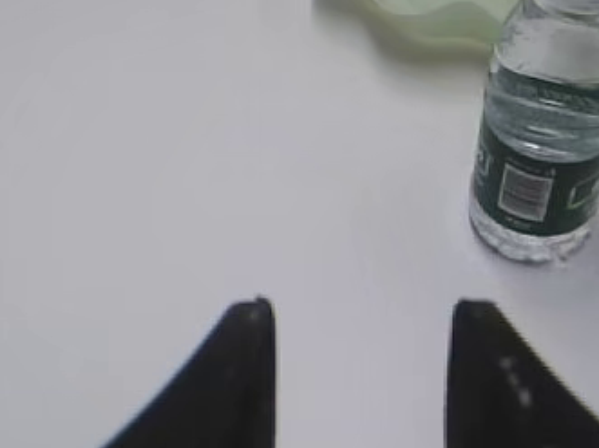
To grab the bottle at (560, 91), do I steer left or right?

right

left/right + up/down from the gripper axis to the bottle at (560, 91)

right: 0.078 m / down: 0.032 m

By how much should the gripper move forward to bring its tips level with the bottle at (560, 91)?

about 0.217 m

